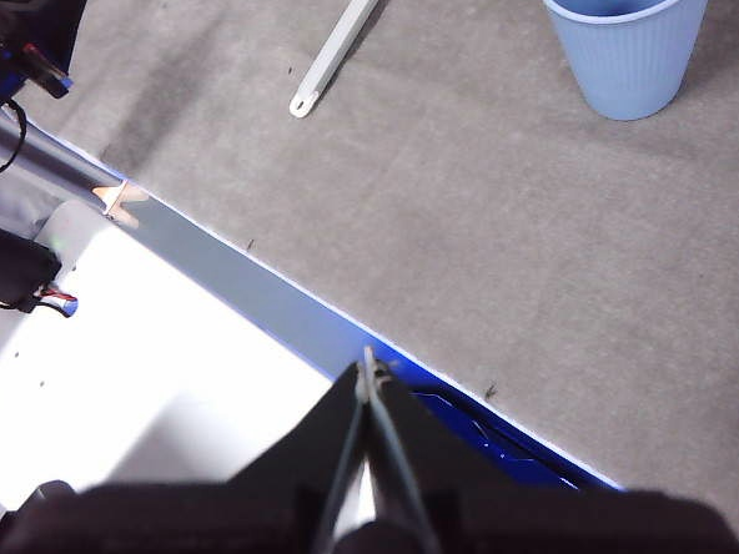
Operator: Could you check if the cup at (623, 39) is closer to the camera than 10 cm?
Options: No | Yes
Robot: No
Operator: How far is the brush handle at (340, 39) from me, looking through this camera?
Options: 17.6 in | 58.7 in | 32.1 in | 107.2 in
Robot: 17.6 in
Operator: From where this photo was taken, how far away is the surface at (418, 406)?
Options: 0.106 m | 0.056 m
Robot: 0.106 m
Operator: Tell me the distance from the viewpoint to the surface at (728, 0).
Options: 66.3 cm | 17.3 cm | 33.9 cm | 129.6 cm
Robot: 33.9 cm
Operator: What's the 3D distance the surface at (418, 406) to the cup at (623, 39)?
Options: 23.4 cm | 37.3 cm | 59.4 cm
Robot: 23.4 cm
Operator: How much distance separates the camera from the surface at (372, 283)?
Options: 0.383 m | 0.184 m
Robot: 0.383 m
